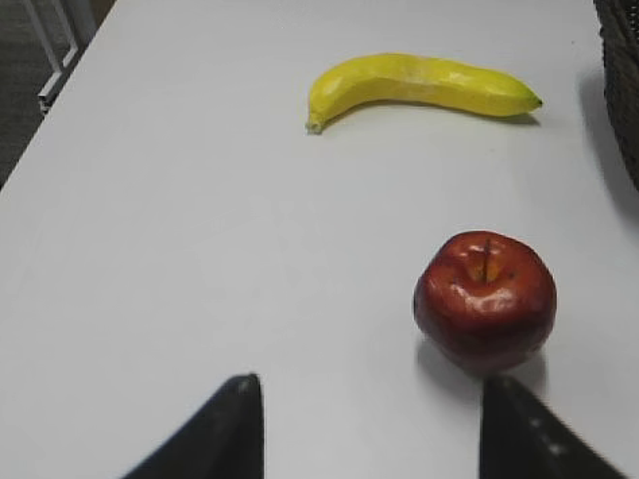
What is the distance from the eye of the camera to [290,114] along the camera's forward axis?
20.54 inches

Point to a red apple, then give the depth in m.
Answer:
[483,300], 0.316 m

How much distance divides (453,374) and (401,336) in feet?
0.124

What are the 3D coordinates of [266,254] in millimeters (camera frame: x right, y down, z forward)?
(-34, 10, 429)

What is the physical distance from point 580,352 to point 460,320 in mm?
97

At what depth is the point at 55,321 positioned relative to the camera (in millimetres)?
405

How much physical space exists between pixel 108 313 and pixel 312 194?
153 mm

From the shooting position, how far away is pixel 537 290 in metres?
0.319

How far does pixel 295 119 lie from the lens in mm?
517

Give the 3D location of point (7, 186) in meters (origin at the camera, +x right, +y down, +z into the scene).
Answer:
(-0.219, -0.037, 0.483)

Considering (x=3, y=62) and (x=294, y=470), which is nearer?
(x=294, y=470)

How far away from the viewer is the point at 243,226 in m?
0.446

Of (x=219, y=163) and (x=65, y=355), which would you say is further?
(x=219, y=163)

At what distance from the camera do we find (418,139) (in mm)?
494

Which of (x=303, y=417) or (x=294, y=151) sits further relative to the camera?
(x=294, y=151)

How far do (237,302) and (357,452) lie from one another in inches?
4.66

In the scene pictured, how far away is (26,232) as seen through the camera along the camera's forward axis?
453mm

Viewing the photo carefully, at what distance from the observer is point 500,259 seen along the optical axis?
0.331 metres
